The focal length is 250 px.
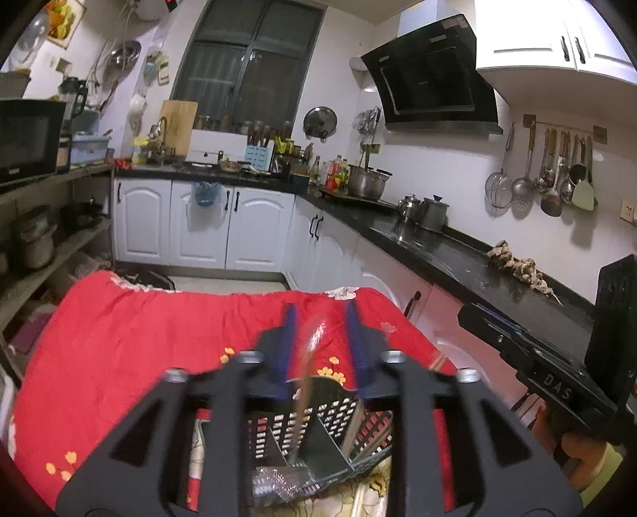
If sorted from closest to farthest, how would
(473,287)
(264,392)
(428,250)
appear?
(264,392)
(473,287)
(428,250)

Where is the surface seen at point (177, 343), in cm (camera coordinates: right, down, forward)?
(-24.1, 15.4, 35.1)

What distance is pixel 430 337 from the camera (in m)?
0.563

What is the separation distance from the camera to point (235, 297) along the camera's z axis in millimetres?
529

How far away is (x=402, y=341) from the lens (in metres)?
0.495

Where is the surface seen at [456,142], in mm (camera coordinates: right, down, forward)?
(750, -597, 1075)

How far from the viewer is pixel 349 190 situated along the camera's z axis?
1395 millimetres

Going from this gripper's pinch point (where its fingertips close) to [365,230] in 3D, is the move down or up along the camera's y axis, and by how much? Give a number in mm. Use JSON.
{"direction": "up", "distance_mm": 113}

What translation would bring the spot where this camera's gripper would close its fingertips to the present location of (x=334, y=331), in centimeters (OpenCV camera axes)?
(3.4, 12.6, 35.7)

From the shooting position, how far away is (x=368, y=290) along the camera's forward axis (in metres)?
0.665

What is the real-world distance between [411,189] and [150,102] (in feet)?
7.053

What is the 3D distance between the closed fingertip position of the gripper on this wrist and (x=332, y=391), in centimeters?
12.1

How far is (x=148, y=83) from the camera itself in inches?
50.61

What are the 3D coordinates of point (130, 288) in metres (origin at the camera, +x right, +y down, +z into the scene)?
(-0.423, 0.080, 0.432)

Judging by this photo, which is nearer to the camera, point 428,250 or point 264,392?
point 264,392

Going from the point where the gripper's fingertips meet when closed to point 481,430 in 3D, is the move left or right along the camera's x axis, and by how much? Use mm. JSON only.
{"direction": "right", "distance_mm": 48}

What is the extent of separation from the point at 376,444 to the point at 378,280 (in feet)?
2.040

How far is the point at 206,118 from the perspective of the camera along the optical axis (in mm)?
1697

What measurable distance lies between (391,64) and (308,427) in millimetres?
1663

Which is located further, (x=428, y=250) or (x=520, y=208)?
(x=520, y=208)

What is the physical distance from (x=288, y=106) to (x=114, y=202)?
5.406 ft

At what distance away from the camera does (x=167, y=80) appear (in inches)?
53.85

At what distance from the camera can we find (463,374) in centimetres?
6.9

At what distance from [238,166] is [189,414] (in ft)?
6.329

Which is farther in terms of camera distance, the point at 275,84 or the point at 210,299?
the point at 275,84

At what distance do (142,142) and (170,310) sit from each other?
1.783 metres

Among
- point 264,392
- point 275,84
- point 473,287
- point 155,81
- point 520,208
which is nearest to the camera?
point 264,392
